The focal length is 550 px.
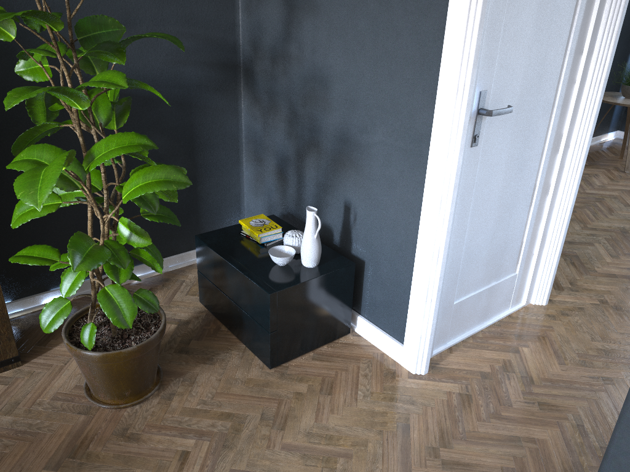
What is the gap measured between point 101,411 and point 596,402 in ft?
6.50

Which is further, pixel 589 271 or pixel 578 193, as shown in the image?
pixel 578 193

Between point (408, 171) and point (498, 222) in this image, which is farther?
point (498, 222)

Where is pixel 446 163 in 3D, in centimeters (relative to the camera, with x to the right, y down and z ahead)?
(47, -29, 193)

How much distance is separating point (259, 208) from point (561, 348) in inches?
68.0

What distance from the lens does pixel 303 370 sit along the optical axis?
2.35 meters

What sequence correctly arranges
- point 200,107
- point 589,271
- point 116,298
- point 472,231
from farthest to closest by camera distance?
1. point 589,271
2. point 200,107
3. point 472,231
4. point 116,298

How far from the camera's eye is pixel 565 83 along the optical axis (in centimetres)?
232

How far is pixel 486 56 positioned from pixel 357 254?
101 centimetres

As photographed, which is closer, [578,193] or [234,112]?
[234,112]

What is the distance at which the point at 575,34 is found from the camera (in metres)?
2.22

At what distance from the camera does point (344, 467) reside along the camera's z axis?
1.90 meters

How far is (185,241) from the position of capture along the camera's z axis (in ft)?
10.1

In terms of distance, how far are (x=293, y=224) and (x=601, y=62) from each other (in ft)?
5.25

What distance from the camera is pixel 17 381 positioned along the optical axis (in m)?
2.23

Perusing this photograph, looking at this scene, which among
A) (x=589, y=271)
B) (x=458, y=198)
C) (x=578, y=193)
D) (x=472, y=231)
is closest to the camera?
(x=458, y=198)

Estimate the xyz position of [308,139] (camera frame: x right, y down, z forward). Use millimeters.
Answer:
(-31, -501, 2589)

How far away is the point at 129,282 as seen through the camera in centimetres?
295

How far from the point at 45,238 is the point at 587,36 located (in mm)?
2587

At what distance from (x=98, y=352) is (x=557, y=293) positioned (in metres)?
2.36

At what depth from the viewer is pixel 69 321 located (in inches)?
82.7

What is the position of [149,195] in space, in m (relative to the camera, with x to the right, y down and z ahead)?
(-0.54, -0.16, 1.79)

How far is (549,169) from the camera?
2.52 m
